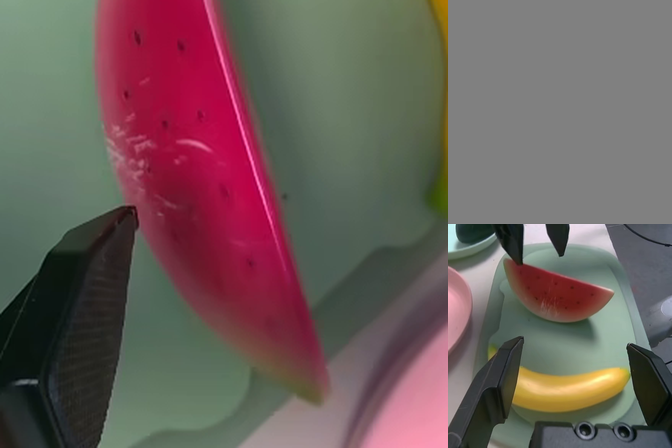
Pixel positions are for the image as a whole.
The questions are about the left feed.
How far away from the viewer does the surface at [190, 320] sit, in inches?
approx. 7.8 in
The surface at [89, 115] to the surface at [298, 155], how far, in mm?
approx. 71 mm
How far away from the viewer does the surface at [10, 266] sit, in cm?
approx. 18.1 cm
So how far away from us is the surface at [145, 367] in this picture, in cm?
approx. 19.6 cm
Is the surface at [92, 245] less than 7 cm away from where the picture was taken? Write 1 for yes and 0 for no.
0
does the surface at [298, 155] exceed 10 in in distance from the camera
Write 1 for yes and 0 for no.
0
